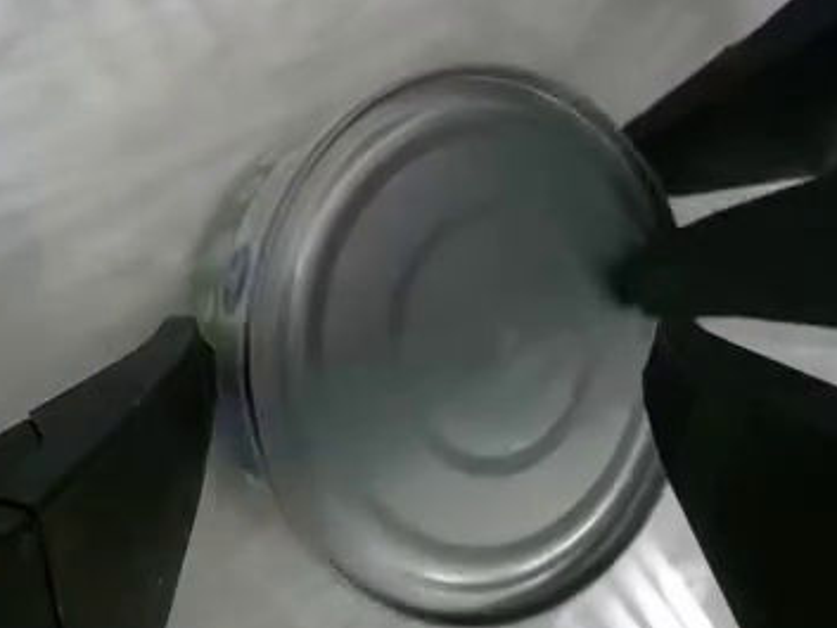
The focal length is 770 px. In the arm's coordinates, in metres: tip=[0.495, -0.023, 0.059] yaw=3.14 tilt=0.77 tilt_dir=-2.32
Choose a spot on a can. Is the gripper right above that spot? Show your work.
Can: pixel (444, 337)
Where the gripper would land: (416, 359)
Error right in the picture ≈ 0.005 m
Error up in the picture ≈ 0.003 m
Picture right, in the arm's axes = (cos(yaw), sin(yaw)) = (cos(3.14), sin(3.14)) = (-1.000, 0.002)
Picture up, in the arm's axes = (-sin(yaw), cos(yaw)) = (-0.002, -1.000)
Move = error right * picture right + error up * picture up = 0.005 * (-1.000, 0.002) + 0.003 * (-0.002, -1.000) = (-0.005, -0.003) m
New position = tip + move = (0.495, -0.023) + (-0.005, -0.003) = (0.490, -0.026) m
Distance to move = sqrt((-0.005)^2 + (-0.003)^2) = 0.006 m
Lined up (within 0.02 m)? 0.006 < 0.02, so yes
